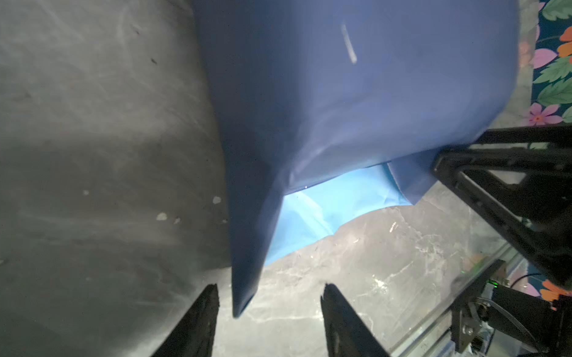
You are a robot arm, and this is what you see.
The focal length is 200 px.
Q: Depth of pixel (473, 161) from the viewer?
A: 5.0 in.
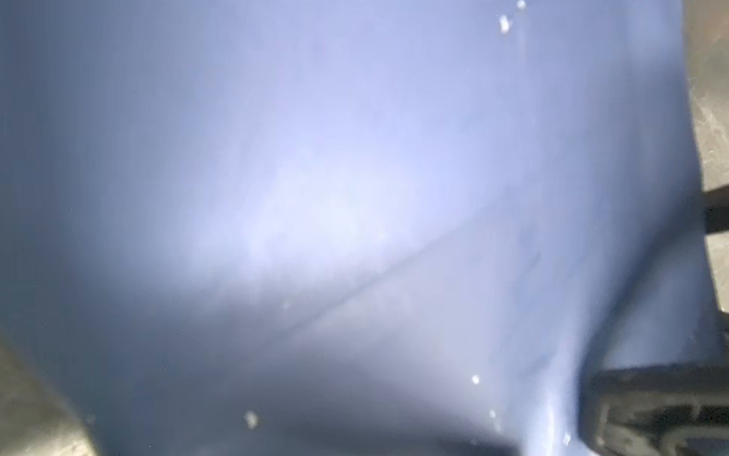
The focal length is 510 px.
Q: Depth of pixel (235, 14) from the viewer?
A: 1.9 in.
